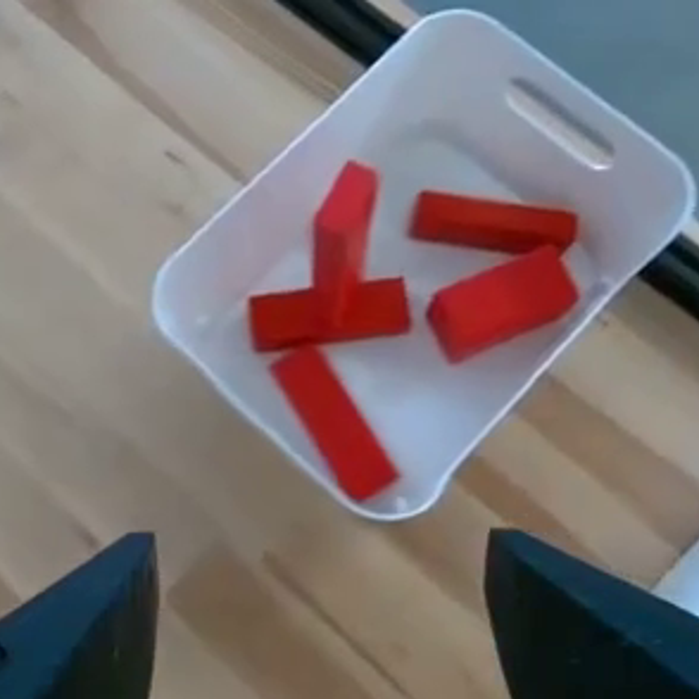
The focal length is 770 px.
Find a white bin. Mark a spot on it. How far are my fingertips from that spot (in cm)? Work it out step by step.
Where the fingertips would meet: pixel (331, 562), depth ≈ 10.9 cm
White bin: pixel (441, 120), depth ≈ 39.4 cm
Forward = object depth - fingertip depth = 39.4 - 10.9 = 28.5 cm
Right of the fingertips ≈ 8.4 cm
Down from the fingertips ≈ -17.8 cm
Distance = √(forward² + right² + down²) = √(28.5² + 8.4² + (-17.8)²) = 34.6 cm
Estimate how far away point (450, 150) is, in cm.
40.1
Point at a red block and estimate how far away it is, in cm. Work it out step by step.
Position in the image: (303, 372)
Edges: (291, 354), (377, 491)
Apparent span = √((377 - 291)² + (491 - 354)²) = 162 px
Physical span ≈ 7.5 cm
Depth = focal length · physical span / apparent span = 770 · 7.5 / 162 = 35.6 cm
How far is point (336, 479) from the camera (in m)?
0.358
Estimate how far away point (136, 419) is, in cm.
37.8
